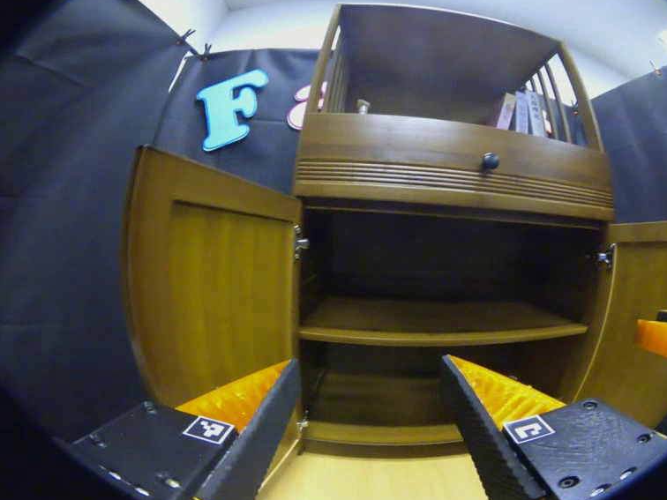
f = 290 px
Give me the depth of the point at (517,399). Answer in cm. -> 8.2cm
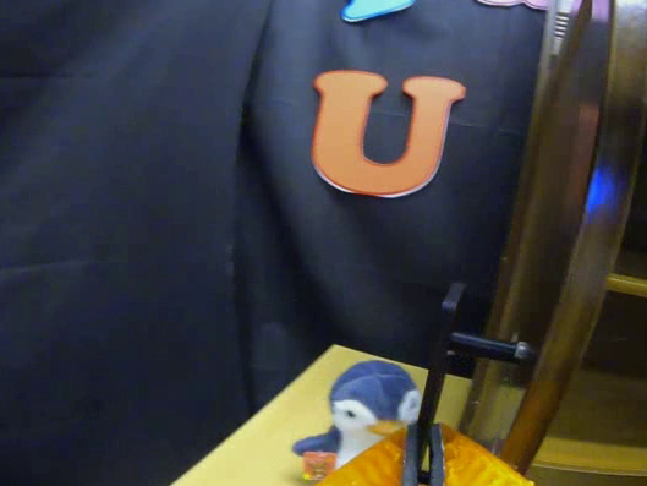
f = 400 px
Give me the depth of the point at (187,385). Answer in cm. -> 73.3cm
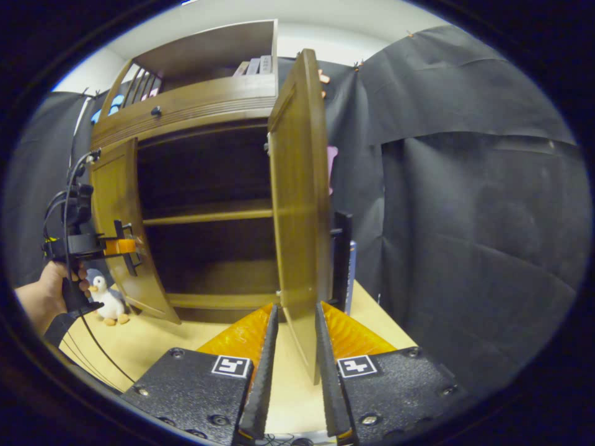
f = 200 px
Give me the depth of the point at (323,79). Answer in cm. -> 86.8cm
